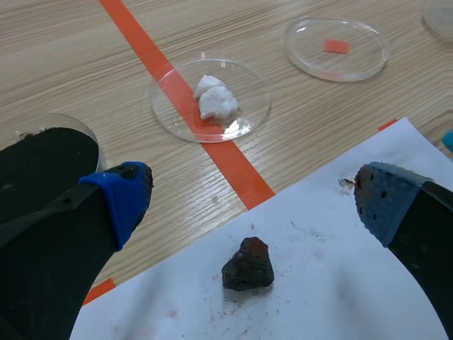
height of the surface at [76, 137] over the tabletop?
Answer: roughly 0.0 cm
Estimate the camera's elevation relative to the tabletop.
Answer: roughly 15.0 cm
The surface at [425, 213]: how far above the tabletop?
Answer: roughly 7.7 cm
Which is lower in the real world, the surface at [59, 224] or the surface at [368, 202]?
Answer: the surface at [368, 202]
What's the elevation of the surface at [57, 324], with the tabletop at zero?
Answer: roughly 6.9 cm
